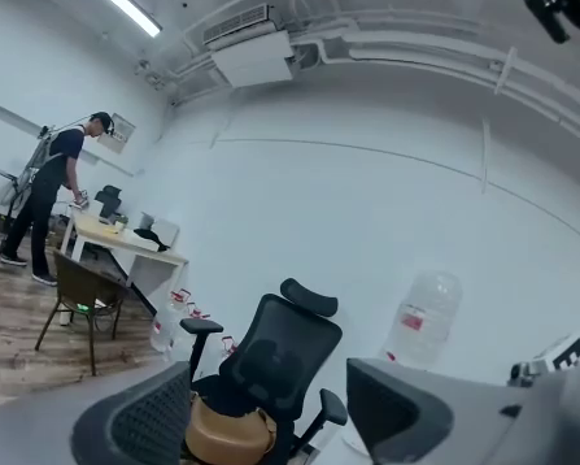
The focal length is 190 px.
Q1. How far into the scene is the bag at (231, 430), counting from the camera? Tell me briefly.
A1. Maybe 0.38 m.

Q2. I'm wondering how far the spot at pixel (304, 88) is from the spot at pixel (367, 196). Answer in a sentence.
A2. It comes to 1.57 m.

Q3. Are the camera and the spot at pixel (168, 201) more than 4 m apart?
A3. Nope

Q4. In this picture, how far from the camera is the spot at pixel (335, 179)? Tell me briefly.
A4. Approximately 1.44 m.

